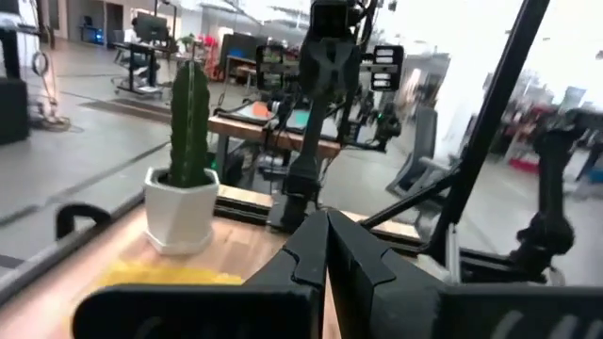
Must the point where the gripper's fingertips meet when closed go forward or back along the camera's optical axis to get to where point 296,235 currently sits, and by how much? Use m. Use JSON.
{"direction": "back", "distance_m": 0.027}

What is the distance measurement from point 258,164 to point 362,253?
281.1 cm

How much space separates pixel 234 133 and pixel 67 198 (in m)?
1.460

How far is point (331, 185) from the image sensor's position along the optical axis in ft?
11.292

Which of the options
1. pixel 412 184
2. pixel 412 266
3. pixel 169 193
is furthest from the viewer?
pixel 412 184

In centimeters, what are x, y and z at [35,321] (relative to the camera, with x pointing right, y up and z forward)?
(-35.5, -19.8, 40.1)

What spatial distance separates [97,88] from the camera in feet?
17.051

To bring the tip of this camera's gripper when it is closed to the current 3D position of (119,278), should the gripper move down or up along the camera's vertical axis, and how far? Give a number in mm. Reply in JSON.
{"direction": "down", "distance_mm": 156}

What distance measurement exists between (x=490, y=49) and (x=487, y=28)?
0.315 metres

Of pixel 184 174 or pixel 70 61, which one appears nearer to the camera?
pixel 184 174

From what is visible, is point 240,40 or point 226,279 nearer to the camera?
point 226,279

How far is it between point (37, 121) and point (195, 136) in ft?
12.833

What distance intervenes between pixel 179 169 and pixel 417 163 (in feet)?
6.552

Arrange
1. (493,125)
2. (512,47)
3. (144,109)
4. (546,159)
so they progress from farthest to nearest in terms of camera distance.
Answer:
(144,109) → (546,159) → (493,125) → (512,47)

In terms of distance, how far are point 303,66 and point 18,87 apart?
11.944ft

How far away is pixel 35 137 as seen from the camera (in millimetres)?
3108

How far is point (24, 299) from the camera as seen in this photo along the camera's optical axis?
428mm

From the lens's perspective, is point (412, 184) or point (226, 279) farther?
point (412, 184)

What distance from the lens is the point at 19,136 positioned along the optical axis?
2919mm

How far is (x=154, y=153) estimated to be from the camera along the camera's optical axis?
10.960 feet

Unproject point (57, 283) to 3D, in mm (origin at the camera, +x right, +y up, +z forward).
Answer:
(-378, -172, 462)

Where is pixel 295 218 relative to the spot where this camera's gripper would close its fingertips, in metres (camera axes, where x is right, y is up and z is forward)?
(-0.030, -0.095, 0.631)

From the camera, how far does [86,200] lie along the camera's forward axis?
87.84 inches

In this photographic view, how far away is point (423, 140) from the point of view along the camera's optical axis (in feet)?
7.568

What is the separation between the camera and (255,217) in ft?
2.473

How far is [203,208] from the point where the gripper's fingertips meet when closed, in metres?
0.510

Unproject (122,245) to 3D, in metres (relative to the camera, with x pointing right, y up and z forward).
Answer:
(-0.345, -0.139, 0.575)
